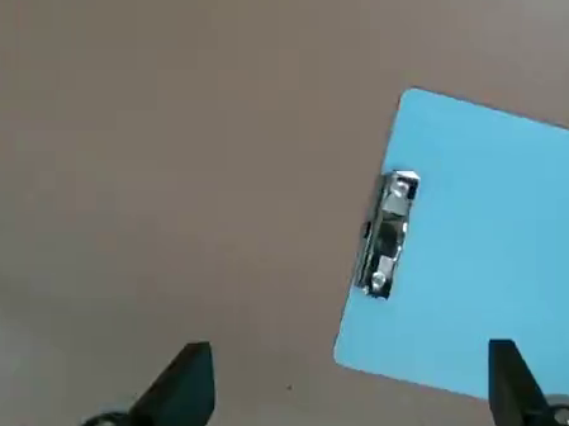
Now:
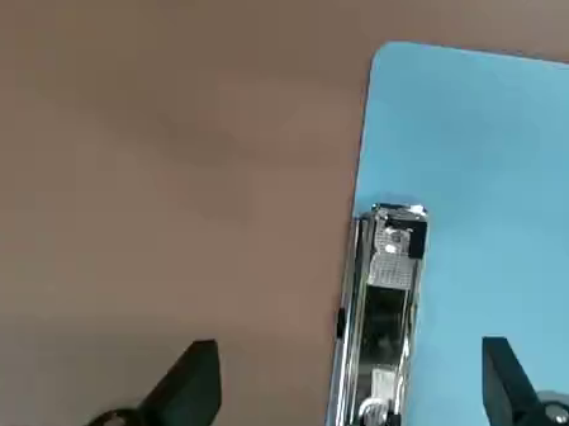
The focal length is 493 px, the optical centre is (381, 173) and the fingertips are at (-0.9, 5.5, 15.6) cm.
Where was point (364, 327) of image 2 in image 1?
[379, 232]
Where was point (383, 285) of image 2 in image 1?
[392, 212]
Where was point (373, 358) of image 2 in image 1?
[381, 249]
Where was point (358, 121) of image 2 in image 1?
[389, 120]
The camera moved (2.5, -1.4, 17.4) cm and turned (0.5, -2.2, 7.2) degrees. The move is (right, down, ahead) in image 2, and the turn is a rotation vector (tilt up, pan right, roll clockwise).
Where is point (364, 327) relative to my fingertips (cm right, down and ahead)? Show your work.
Same point in image 1: (379, 232)
Lens distortion: small
Corrected for the turn = (379, 232) rotated by (-0.5, 2.2, -7.2) degrees = (406, 235)
Shift in y = 235 - 327 = -92 px
Pixels from centre = 235 - 173 = 62 px
Depth = (focal length * move down - pixels from centre * move ahead) / shift = (493 * (-1.4) - 62 * 17.4) / (-92) = (-690.2 - 1078.8) / (-92) = -1769 / (-92) = 19.2 cm
Right of the camera = (x - centre x) * depth / focal length = (364 - 381) * 19.2 / 493 = -0.7 cm
Down from the camera = (y - centre y) * depth / focal length = (327 - 173) * 19.2 / 493 = 6.0 cm
From the fingertips = (right, down, depth) - fingertips = (-0.7, 6.0, 19.2) - (-0.9, 5.5, 15.6) = (0.2, 0.5, 3.6) cm
Would the fingertips close on that exact spot? no
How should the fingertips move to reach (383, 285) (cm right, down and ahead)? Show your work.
Same point in image 1: (392, 212)
Lens distortion: small
Corrected for the turn = (392, 212) rotated by (-0.5, 2.2, -7.2) degrees = (416, 214)
Shift in y = 214 - 285 = -71 px
Pixels from centre = 214 - 173 = 41 px
Depth = (focal length * move down - pixels from centre * move ahead) / shift = (493 * (-1.4) - 41 * 17.4) / (-71) = (-690.2 - 713.4) / (-71) = -1403.6 / (-71) = 19.8 cm
Right of the camera = (x - centre x) * depth / focal length = (383 - 381) * 19.8 / 493 = 0.1 cm
Down from the camera = (y - centre y) * depth / focal length = (285 - 173) * 19.8 / 493 = 4.5 cm
From the fingertips = (right, down, depth) - fingertips = (0.1, 4.5, 19.8) - (-0.9, 5.5, 15.6) = (1.0, -1.0, 4.2) cm
Would the fingertips close on that exact spot? no
